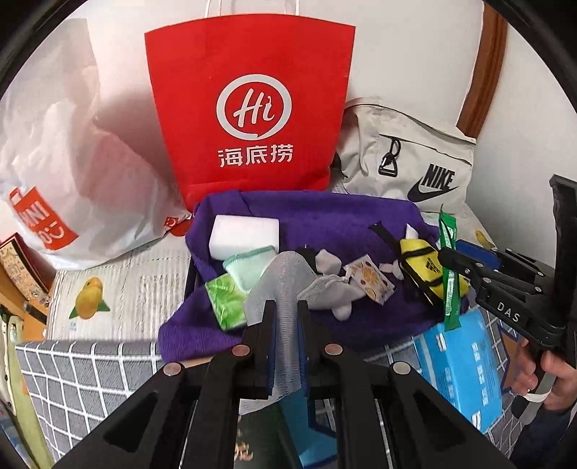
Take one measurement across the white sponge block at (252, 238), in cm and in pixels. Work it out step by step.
True span ≈ 8.0 cm
Edges: (210, 237), (278, 240)
Apparent span = sqrt((278 - 210)^2 + (240 - 237)^2) = 68 px
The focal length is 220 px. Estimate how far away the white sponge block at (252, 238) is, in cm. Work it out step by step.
Distance from the camera = focal length * true span / apparent span = 220 * 8.0 / 68 = 25.9 cm
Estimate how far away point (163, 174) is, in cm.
28.1
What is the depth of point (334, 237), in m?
0.303
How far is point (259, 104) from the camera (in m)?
0.207
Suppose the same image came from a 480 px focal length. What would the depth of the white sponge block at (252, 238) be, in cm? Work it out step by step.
Distance from the camera = focal length * true span / apparent span = 480 * 8.0 / 68 = 56.5 cm
